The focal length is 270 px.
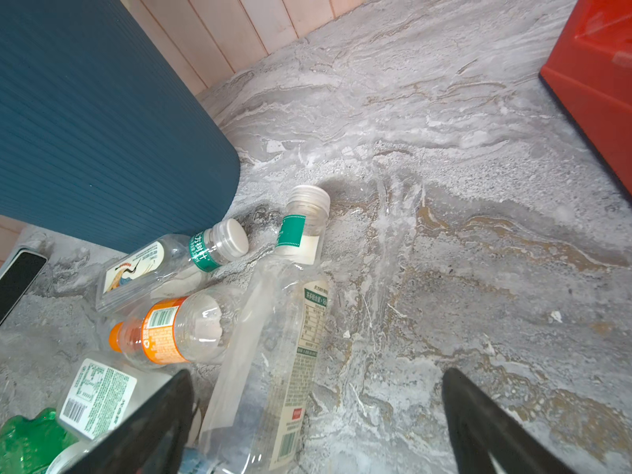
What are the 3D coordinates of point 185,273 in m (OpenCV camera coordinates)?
(-0.134, 0.035, 0.272)

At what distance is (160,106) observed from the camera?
0.25 meters

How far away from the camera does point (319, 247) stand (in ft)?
0.79

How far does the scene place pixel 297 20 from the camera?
45.9cm

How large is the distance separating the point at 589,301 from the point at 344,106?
0.947 ft

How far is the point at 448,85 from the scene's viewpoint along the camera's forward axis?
10.98 inches

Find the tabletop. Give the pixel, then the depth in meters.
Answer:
(448, 205), 0.230 meters

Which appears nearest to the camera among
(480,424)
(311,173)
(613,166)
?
(480,424)

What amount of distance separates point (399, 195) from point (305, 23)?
392mm

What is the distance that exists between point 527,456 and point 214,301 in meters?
0.21

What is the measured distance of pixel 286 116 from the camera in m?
0.37

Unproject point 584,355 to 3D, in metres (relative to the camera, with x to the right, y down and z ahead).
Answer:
(0.162, 0.067, 0.161)

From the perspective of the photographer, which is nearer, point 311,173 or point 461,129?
point 461,129

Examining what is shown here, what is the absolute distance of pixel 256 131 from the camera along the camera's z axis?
0.39 metres

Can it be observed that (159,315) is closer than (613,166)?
No

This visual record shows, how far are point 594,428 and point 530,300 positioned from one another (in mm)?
68

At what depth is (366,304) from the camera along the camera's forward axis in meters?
0.23

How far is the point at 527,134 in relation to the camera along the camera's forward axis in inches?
8.85

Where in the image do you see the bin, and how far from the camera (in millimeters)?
(78, 123), 200 millimeters
